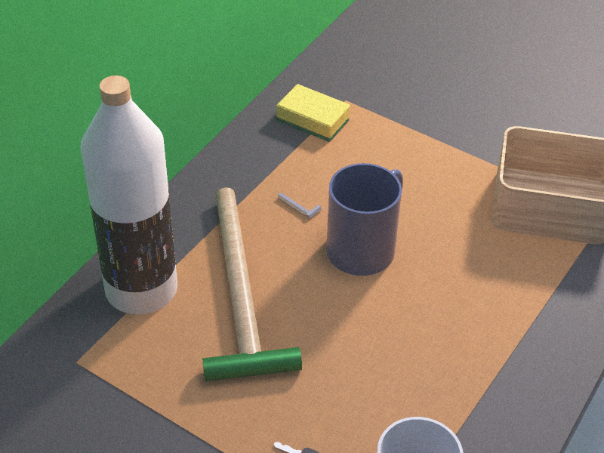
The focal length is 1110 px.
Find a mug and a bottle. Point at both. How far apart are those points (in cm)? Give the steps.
Mug: at (363, 231), depth ≈ 131.4 cm
Bottle: at (130, 202), depth ≈ 119.0 cm
Difference in the image plane ≈ 25.8 cm
Depth difference = 131.4 − 119.0 = 12.4 cm
Total distance = √(difference in the image plane² + depth difference²) = √(25.8² + 12.4²) = 28.6 cm
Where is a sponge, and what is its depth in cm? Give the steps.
Location: (313, 112)
Opposite edges: (281, 100), (344, 125)
Size in the image = √((344 − 281)² + (125 − 100)²) = 68 px
Physical size ≈ 9.4 cm
Distance from the camera = focal length × physical size ÷ size in the image = 1110 × 9.4 ÷ 68 = 153.4 cm
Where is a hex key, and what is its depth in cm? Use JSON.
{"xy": [299, 207], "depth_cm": 144.1}
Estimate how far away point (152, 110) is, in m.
1.757
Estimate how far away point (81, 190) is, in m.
1.669
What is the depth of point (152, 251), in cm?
125.4
